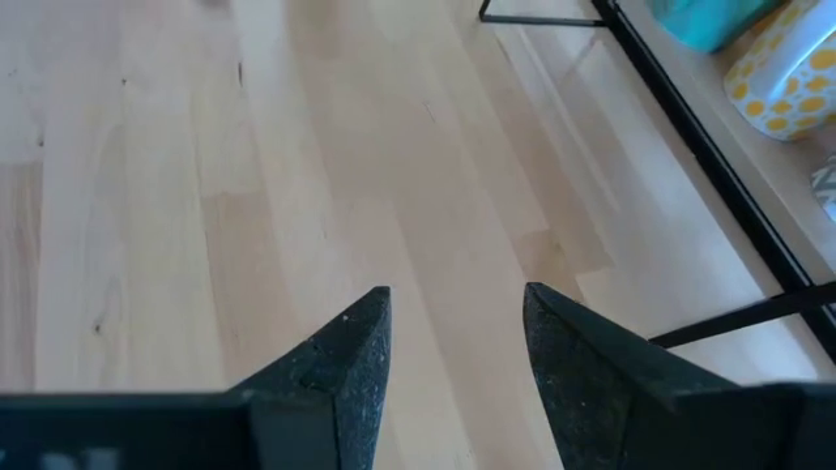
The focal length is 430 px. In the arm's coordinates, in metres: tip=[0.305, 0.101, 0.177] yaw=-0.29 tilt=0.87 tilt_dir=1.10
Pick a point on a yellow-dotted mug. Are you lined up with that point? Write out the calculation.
Yellow-dotted mug: at (779, 82)
Going straight down, the gripper lands at: (371, 402)
Gap right in the image ≈ 0.217 m
Gap up in the image ≈ 0.166 m
Image right, in the arm's axes = (cos(yaw), sin(yaw)) = (cos(-0.29), sin(-0.29)) = (0.958, -0.286)
Image up, in the arm's axes = (-sin(yaw), cos(yaw)) = (0.286, 0.958)
Move = gap right × image right + gap up × image up = 0.217 × (0.958, -0.286) + 0.166 × (0.286, 0.958) = (0.255, 0.097) m
New position = tip + move = (0.305, 0.101) + (0.255, 0.097) = (0.560, 0.198) m
Distance to move = √(0.255² + 0.097²) = 0.273 m
Lined up (within 0.02 m)? 0.273 ≥ 0.02, so no
